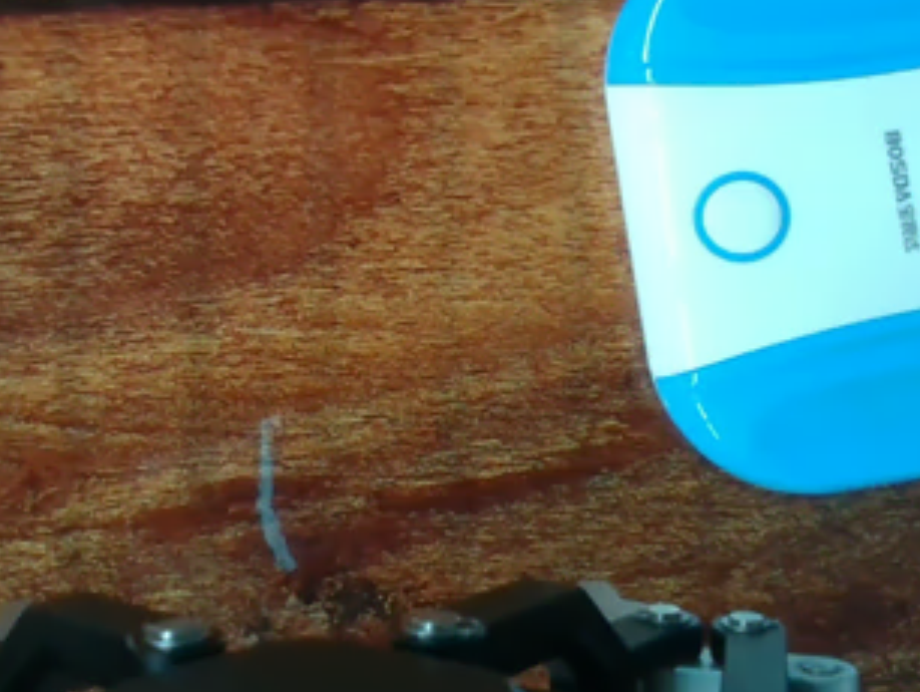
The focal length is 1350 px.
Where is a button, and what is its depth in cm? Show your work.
Pixel: (738, 206)
Opposite edges: (696, 216), (789, 216)
Apparent span = 789 - 696 = 93 px
Physical span ~ 2.7 cm
Distance = focal length * physical span / apparent span = 1350 * 2.7 / 93 = 39.2 cm
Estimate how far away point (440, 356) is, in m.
0.43
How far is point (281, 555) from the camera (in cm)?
42.6
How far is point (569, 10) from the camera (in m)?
0.43
